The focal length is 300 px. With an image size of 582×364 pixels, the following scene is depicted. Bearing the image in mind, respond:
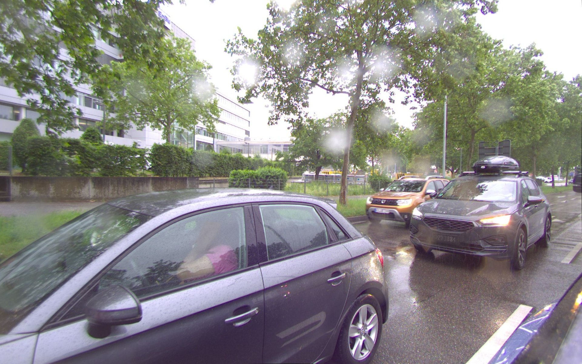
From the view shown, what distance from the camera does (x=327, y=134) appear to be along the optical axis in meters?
33.9

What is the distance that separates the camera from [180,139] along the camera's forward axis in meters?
64.6

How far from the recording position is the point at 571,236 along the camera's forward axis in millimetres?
8116

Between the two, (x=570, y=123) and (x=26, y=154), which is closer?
(x=26, y=154)

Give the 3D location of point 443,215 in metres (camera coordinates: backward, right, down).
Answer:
(-5.38, 2.79, 0.63)

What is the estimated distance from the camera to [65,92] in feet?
25.6

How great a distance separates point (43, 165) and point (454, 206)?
16.7 meters

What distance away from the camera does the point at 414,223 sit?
5989 millimetres

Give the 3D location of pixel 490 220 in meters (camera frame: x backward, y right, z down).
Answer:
(-5.17, 3.50, 0.69)

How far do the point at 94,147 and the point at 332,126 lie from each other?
22994 millimetres

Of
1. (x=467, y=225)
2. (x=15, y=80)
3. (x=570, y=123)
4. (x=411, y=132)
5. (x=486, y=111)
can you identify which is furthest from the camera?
(x=570, y=123)

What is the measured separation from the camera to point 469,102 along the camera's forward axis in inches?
876

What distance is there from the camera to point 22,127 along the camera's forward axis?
14229mm

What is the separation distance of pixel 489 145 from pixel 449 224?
2953cm

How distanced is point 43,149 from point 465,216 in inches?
660

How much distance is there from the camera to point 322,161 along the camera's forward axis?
33.2m

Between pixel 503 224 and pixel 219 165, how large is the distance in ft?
69.4

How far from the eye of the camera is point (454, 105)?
75.6 feet

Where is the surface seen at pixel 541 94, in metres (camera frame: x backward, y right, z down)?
(-22.59, 19.11, -6.05)

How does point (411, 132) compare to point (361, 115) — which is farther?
point (411, 132)

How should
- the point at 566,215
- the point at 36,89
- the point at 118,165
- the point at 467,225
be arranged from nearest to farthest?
1. the point at 467,225
2. the point at 36,89
3. the point at 566,215
4. the point at 118,165

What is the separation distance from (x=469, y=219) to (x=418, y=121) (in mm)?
21930

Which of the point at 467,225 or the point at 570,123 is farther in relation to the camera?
the point at 570,123
